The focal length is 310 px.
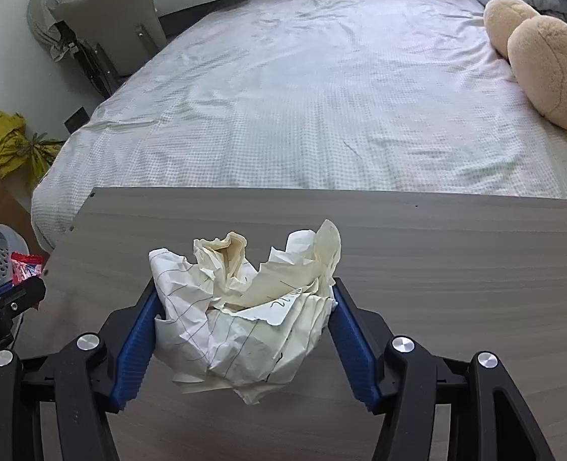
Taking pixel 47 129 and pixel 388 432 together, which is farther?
pixel 47 129

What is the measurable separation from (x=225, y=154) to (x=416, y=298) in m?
0.348

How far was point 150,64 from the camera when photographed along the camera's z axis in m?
0.816

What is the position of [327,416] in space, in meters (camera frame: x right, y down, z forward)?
(0.026, 0.099, 0.143)

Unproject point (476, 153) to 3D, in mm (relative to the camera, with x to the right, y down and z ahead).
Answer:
(269, -96, 355)

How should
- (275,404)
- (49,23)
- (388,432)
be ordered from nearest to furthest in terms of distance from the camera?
(388,432) < (275,404) < (49,23)

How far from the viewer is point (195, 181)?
41.6cm

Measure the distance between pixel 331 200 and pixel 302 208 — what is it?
2.3cm

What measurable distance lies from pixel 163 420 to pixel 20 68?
5.405 ft

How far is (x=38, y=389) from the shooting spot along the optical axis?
0.053 metres

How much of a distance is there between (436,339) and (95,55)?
4.910 feet

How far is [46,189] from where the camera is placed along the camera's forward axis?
499 mm

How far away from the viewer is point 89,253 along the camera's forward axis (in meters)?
0.244

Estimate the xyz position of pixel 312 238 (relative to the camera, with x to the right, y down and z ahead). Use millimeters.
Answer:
(12, 3, 132)

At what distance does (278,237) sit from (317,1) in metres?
1.119

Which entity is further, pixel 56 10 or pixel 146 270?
pixel 56 10

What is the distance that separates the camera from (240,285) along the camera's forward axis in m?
0.118

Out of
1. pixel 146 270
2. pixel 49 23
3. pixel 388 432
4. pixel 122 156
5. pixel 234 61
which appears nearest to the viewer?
pixel 388 432

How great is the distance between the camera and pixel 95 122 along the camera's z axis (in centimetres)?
61.1

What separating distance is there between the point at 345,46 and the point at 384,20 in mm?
248

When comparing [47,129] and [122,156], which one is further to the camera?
[47,129]

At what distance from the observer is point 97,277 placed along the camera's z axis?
22.6 centimetres

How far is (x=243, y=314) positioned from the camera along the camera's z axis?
107 millimetres
